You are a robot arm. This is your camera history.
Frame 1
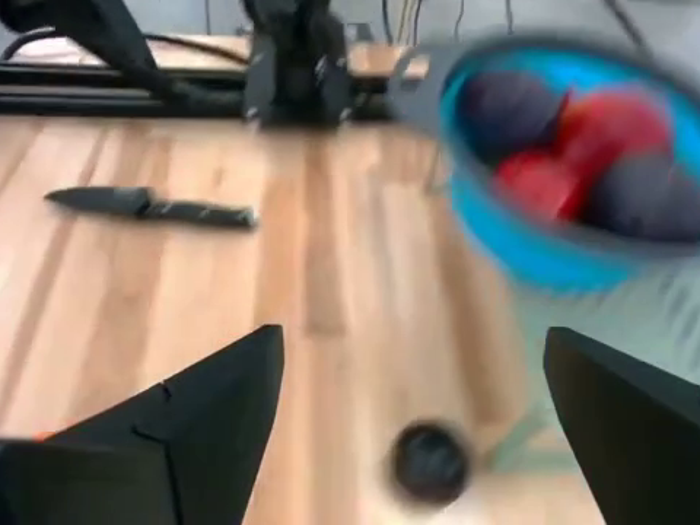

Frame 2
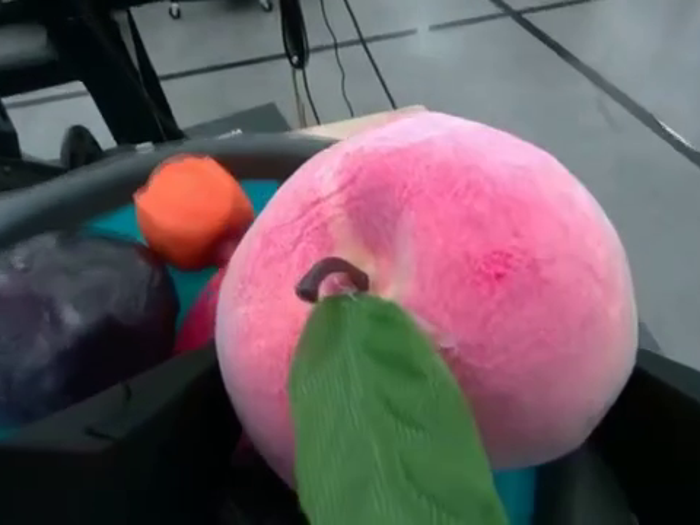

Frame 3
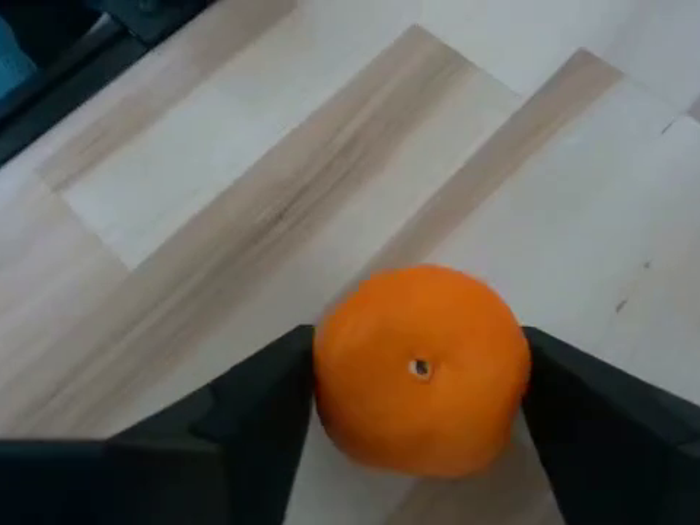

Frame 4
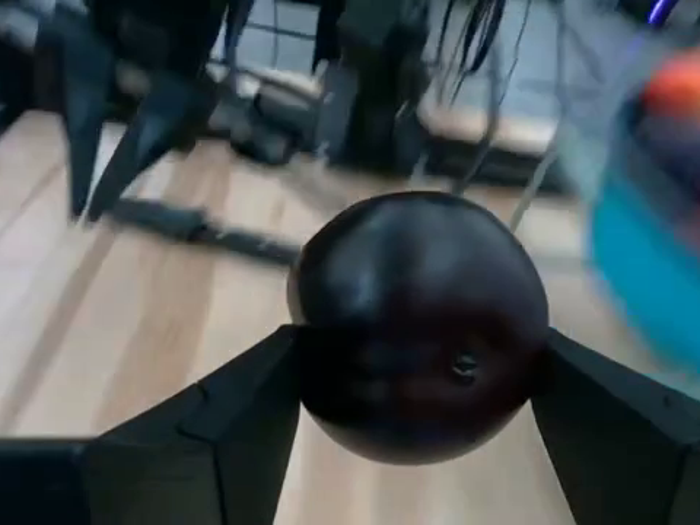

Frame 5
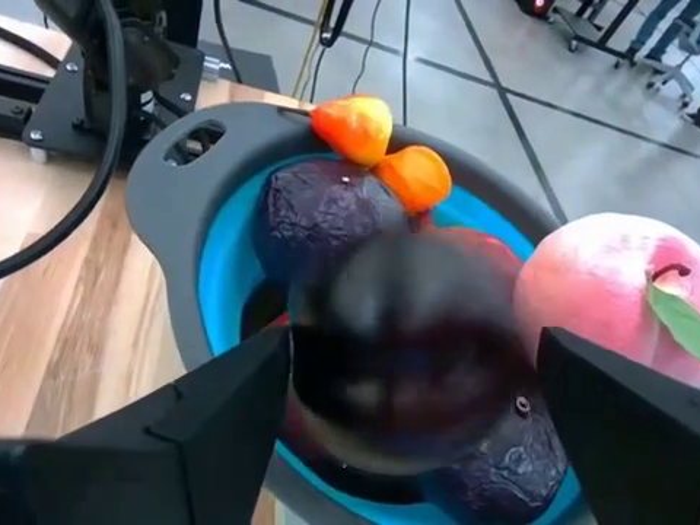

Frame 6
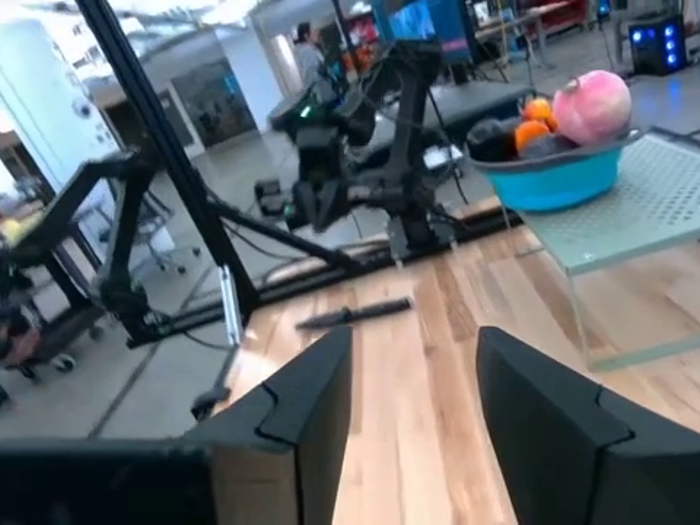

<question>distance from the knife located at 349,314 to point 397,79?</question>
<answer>0.418 m</answer>
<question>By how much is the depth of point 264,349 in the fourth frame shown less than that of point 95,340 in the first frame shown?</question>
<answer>0.308 m</answer>
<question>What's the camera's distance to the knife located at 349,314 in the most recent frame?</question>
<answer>0.776 m</answer>
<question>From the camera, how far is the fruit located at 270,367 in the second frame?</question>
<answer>0.072 m</answer>
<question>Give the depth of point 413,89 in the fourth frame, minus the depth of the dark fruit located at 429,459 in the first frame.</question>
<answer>0.165 m</answer>
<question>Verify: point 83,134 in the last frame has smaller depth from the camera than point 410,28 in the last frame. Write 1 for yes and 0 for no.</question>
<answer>0</answer>
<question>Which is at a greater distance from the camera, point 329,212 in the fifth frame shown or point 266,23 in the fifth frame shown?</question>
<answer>point 266,23 in the fifth frame shown</answer>
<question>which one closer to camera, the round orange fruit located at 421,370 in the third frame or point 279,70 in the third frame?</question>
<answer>the round orange fruit located at 421,370 in the third frame</answer>
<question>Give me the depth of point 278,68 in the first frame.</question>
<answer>0.547 m</answer>
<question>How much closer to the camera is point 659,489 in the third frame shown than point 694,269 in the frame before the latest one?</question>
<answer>0.087 m</answer>
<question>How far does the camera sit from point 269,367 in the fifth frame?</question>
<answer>0.090 m</answer>
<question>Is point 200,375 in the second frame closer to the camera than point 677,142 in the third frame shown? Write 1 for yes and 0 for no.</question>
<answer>1</answer>
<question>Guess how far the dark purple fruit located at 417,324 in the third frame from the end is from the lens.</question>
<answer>0.081 m</answer>
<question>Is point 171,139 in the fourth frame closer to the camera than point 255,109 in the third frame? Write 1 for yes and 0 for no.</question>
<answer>0</answer>
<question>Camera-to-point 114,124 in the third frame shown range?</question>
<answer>0.136 m</answer>
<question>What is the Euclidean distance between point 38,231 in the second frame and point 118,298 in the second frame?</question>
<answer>0.060 m</answer>
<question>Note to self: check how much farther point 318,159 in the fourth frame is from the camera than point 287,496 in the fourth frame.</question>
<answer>0.235 m</answer>
